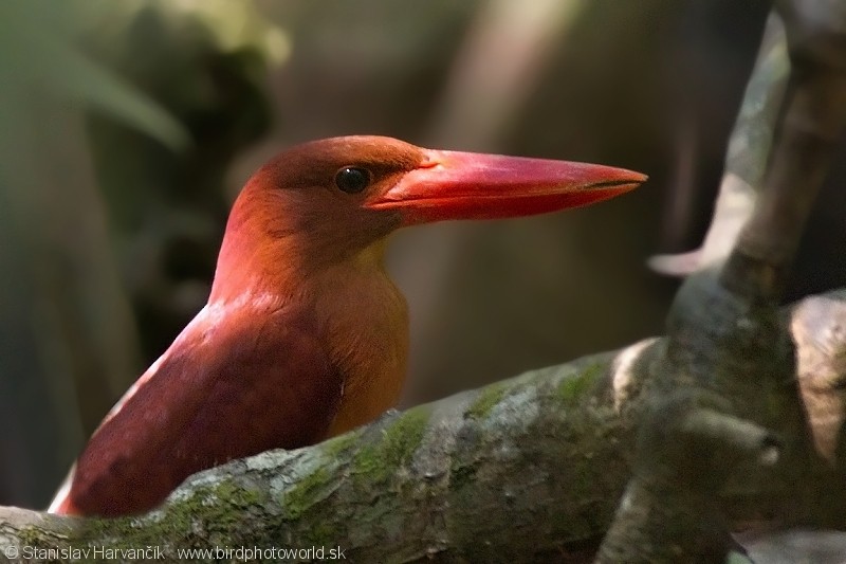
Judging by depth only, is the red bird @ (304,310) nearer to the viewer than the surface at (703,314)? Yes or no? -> No
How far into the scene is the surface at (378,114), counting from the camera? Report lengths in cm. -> Roughly 35.2 centimeters.
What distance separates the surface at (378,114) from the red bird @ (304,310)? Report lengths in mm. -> ~81 millimeters
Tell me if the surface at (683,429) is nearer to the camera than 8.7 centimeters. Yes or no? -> No
